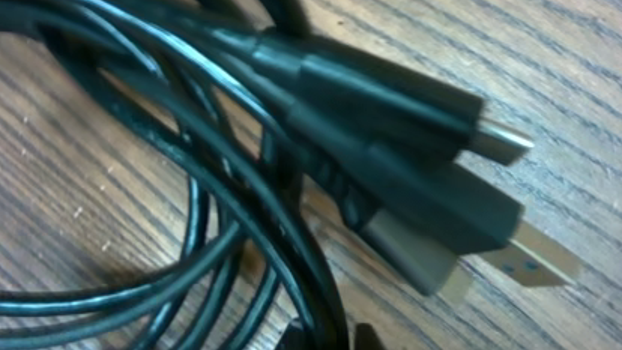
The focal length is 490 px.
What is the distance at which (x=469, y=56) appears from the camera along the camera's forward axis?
12.9 centimetres

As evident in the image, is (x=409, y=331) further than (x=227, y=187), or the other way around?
(x=409, y=331)

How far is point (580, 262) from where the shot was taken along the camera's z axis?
4.78 inches

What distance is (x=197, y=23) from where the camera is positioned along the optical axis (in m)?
0.070

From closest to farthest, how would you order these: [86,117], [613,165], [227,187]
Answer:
1. [227,187]
2. [613,165]
3. [86,117]

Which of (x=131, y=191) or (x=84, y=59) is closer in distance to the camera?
(x=84, y=59)

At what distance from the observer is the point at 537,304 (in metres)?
0.122

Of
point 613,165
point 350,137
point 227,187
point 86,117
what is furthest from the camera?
point 86,117

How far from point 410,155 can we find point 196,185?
6.9cm

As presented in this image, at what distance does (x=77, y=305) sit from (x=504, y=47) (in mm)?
125

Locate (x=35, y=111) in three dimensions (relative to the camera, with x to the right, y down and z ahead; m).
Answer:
(-0.080, -0.018, 0.147)

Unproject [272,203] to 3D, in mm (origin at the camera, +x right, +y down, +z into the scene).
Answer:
(-7, 5, 93)

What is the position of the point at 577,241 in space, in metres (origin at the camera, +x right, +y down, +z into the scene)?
(0.069, 0.017, 0.122)

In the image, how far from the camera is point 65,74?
146 mm

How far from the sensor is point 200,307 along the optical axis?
0.122 meters

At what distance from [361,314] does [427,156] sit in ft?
0.245

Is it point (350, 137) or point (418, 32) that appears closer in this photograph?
point (350, 137)

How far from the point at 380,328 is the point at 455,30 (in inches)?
3.25

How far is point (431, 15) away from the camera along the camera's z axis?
0.131m

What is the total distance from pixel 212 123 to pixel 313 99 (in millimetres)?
32

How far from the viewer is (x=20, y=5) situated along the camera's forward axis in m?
0.081

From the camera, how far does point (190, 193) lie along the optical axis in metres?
0.122
